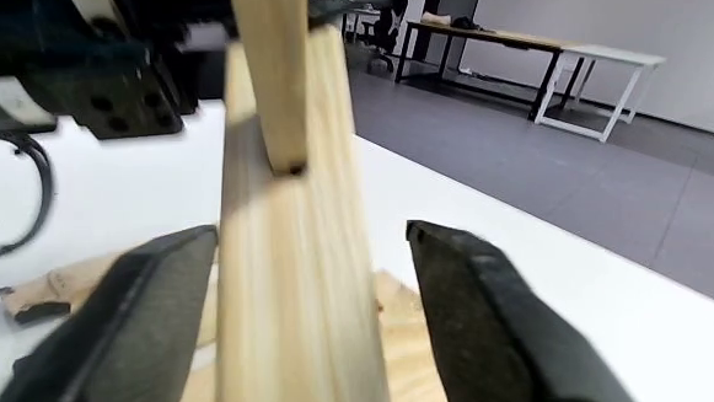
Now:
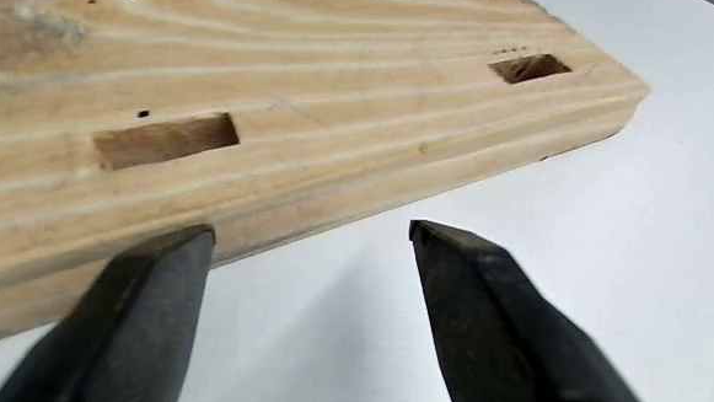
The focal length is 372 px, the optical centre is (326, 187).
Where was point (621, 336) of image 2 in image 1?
out of view
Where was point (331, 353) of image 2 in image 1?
out of view
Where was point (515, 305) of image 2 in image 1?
on the gripper
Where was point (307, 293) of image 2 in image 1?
out of view
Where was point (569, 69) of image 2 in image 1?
out of view
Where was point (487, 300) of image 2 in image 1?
on the gripper
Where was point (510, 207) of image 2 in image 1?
out of view
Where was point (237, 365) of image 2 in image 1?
out of view
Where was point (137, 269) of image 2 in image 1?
on the gripper
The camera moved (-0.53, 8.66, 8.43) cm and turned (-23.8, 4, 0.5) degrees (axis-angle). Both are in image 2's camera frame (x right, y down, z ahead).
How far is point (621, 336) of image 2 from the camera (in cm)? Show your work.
In image 1: out of view, so can't triangulate
Estimated depth ≈ 12.5 cm
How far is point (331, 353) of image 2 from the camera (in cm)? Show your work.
In image 1: out of view, so can't triangulate
Estimated depth ≈ 11.2 cm
